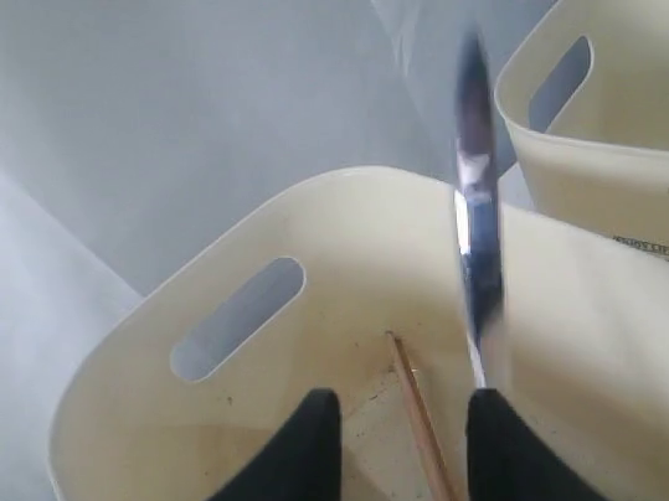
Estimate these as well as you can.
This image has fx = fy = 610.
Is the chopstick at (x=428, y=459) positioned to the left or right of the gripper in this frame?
right

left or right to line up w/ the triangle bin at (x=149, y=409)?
left

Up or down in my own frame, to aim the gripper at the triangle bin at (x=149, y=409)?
down

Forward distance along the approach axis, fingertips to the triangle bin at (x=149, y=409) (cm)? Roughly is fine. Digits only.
13

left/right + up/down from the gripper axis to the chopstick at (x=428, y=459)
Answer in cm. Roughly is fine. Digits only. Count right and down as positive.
2, 14

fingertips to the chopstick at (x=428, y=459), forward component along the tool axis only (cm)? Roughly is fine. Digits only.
18

